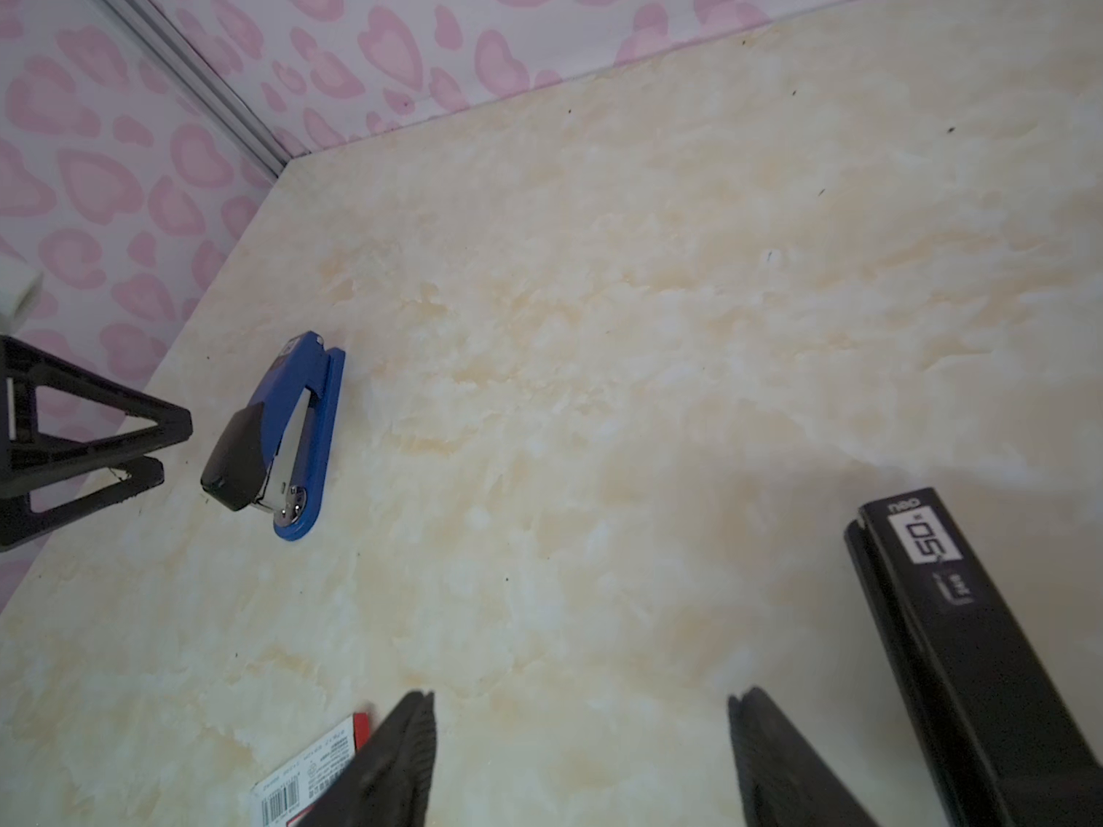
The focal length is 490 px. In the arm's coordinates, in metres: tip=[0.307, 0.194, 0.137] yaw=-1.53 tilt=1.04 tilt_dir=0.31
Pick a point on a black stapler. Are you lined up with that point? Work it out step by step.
Black stapler: at (959, 680)
Spot straight below the gripper: (708, 726)
Offset right in the image ~ 0.080 m
Offset up in the image ~ 0.009 m
Image right, in the arm's axes = (cos(yaw), sin(yaw)) = (cos(-1.53), sin(-1.53)) = (0.041, -0.999)
Image up, in the arm's axes = (-sin(yaw), cos(yaw)) = (0.999, 0.041)
Move = offset right * image right + offset up * image up = 0.080 * (0.041, -0.999) + 0.009 * (0.999, 0.041) = (0.012, -0.080) m
New position = tip + move = (0.307, 0.194) + (0.012, -0.080) = (0.319, 0.114) m
Distance to move = sqrt(0.012**2 + (-0.080)**2) = 0.081 m
Lined up (within 0.02 m)? 0.081 >= 0.02, so no
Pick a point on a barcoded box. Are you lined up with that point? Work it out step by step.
Barcoded box: at (295, 795)
Spot straight below the gripper: (708, 726)
Offset right in the image ~ -0.207 m
Offset up in the image ~ -0.026 m
Image right, in the arm's axes = (cos(yaw), sin(yaw)) = (cos(-1.53), sin(-1.53)) = (0.041, -0.999)
Image up, in the arm's axes = (-sin(yaw), cos(yaw)) = (0.999, 0.041)
Move = offset right * image right + offset up * image up = -0.207 * (0.041, -0.999) + (-0.026) * (0.999, 0.041) = (-0.034, 0.206) m
New position = tip + move = (0.307, 0.194) + (-0.034, 0.206) = (0.273, 0.400) m
Distance to move = sqrt((-0.034)**2 + 0.206**2) = 0.209 m
Lined up (within 0.02 m)? 0.209 >= 0.02, so no
